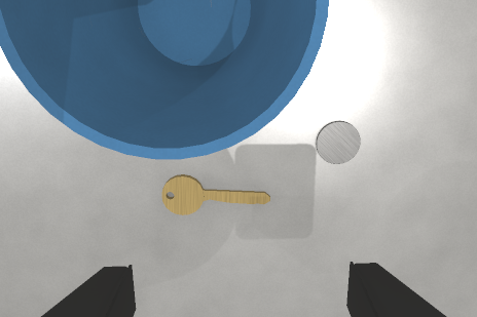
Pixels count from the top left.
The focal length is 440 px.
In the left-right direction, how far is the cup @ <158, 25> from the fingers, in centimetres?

Left 3.5 cm

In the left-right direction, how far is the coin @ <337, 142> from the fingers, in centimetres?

Right 4.7 cm

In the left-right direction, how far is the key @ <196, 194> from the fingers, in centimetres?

Left 2.2 cm

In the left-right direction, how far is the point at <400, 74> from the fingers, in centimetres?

Right 7.6 cm

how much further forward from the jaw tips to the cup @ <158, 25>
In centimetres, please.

~8.3 cm

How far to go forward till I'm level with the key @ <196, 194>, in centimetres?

~8.5 cm

